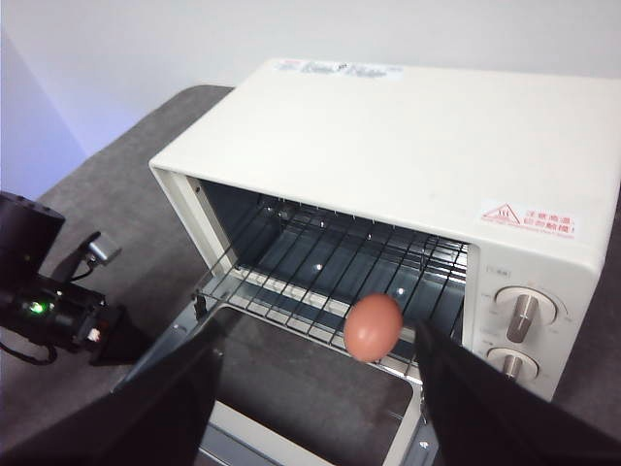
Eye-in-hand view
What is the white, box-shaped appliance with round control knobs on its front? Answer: A toaster oven
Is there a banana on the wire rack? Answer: No, there is no banana on the wire rack.
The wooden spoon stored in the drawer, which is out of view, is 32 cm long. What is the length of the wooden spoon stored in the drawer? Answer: The wooden spoon is 32 cm long.
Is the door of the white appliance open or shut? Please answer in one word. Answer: Open
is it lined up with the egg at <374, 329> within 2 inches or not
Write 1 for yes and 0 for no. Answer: 0
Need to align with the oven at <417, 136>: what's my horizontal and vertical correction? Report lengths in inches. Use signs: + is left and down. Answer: [-3.1, -0.7]
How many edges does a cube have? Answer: A cube has twelve edges.
